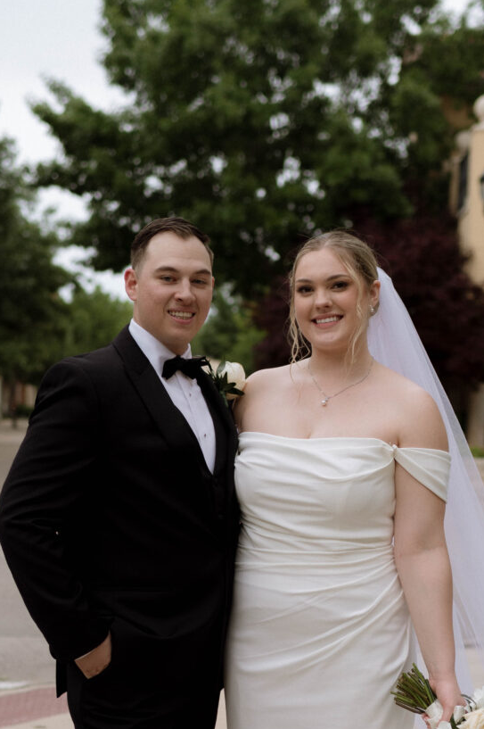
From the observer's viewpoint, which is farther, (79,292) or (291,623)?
(79,292)

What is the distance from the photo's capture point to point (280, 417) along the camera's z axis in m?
3.09

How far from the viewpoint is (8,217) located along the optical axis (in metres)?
26.1

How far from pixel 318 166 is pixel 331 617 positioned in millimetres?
17403

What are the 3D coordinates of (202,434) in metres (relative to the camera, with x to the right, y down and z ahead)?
(-0.12, 0.21, 2.89)

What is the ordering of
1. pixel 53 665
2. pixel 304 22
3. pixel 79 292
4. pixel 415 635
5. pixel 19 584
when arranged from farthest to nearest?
pixel 79 292 > pixel 304 22 > pixel 53 665 > pixel 415 635 > pixel 19 584

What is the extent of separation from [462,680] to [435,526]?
33.7 inches

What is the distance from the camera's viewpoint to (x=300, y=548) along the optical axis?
290cm

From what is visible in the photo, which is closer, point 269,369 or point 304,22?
point 269,369

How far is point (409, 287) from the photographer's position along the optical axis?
18416 millimetres

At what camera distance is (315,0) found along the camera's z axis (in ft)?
66.5

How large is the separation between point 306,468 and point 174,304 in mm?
626

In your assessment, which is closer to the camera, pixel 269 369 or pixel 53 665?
pixel 269 369

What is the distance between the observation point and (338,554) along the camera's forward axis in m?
2.89

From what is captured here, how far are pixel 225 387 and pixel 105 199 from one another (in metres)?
18.7

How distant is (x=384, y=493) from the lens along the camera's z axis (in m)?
2.85

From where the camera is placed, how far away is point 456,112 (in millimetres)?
22656

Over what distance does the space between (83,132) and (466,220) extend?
8401 mm

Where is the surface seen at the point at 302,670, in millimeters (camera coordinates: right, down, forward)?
(184, 926, 2902)

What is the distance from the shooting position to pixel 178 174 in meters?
20.7

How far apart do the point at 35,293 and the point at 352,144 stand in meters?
12.8

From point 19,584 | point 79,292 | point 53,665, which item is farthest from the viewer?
point 79,292

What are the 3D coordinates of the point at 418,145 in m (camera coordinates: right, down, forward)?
(3.88, -4.81, 21.11)
